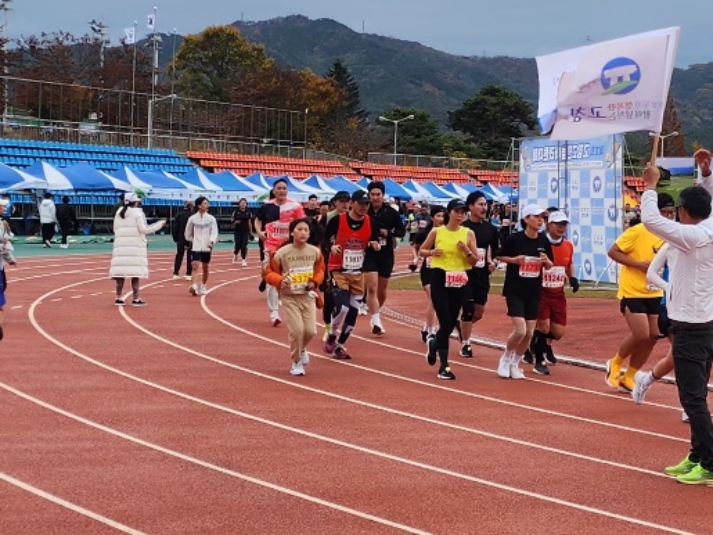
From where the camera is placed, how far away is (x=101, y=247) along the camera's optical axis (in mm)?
43025

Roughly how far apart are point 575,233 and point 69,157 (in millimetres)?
33055

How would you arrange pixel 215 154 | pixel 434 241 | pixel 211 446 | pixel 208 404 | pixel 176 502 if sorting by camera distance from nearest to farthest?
pixel 176 502 < pixel 211 446 < pixel 208 404 < pixel 434 241 < pixel 215 154

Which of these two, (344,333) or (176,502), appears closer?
(176,502)

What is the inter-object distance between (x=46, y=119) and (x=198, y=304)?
4529 centimetres

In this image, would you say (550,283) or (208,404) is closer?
(208,404)

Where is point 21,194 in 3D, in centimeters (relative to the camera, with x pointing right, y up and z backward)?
(-1111, 241, -4507)

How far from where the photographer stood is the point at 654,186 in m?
10.2

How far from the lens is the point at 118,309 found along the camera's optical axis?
21896 millimetres

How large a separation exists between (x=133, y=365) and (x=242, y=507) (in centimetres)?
717

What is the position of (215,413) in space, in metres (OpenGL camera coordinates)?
(-1.25, -1.29, -12.00)

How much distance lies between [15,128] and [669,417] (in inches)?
1967

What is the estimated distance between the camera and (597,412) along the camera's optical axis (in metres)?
12.8

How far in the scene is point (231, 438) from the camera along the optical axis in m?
10.8

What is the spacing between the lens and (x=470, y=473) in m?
9.64

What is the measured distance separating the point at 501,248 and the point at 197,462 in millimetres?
6652

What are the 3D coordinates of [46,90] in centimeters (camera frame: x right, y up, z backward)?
(-1718, 977, -7530)

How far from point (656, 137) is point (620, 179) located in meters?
5.72

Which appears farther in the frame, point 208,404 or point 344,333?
point 344,333

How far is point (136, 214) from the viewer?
2174 centimetres

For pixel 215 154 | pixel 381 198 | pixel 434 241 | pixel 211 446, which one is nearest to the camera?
pixel 211 446

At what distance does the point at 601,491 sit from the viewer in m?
9.08

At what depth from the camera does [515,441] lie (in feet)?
36.3
